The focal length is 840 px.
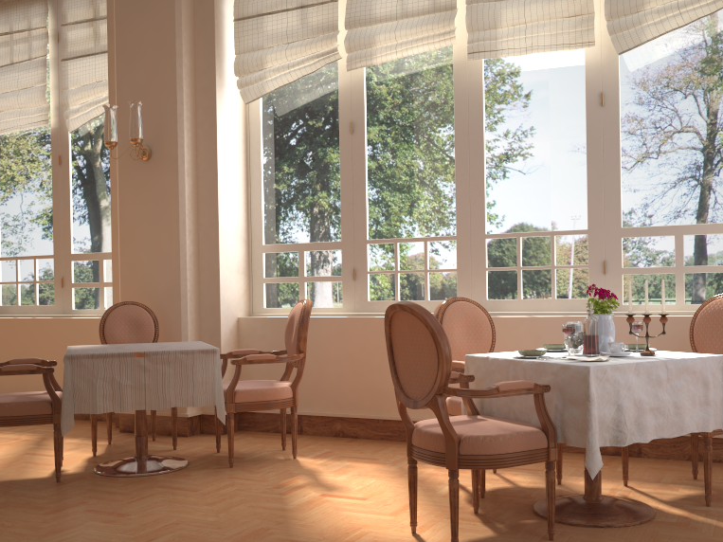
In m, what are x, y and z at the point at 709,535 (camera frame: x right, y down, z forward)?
(1.34, 1.02, 3.19)

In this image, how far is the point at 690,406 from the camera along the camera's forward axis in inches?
131

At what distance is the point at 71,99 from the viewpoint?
6.80 meters

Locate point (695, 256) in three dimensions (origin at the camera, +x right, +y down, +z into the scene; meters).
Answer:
(1.89, -0.08, 4.73)

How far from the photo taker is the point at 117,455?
201 inches

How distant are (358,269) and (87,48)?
2949 millimetres

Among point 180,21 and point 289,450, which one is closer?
point 289,450

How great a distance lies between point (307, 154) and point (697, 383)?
3.32 m

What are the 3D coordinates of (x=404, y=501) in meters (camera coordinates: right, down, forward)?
(0.20, 1.06, 3.83)

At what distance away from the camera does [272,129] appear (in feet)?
19.8

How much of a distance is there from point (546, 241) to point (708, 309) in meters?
1.20

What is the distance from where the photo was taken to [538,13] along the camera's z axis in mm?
4954

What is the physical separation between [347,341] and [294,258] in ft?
2.54

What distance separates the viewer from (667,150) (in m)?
4.81

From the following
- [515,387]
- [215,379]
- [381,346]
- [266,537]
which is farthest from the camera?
[381,346]

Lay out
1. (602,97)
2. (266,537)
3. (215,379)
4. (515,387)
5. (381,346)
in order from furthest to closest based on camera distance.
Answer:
(381,346) → (602,97) → (215,379) → (266,537) → (515,387)

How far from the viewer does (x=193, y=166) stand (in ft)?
19.2

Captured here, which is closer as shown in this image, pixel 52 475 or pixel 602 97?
pixel 52 475

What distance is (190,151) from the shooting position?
19.1ft

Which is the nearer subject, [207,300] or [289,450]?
[289,450]

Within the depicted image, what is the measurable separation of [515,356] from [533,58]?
7.91 ft

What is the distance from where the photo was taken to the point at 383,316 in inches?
215

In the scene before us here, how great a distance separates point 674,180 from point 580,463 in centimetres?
170
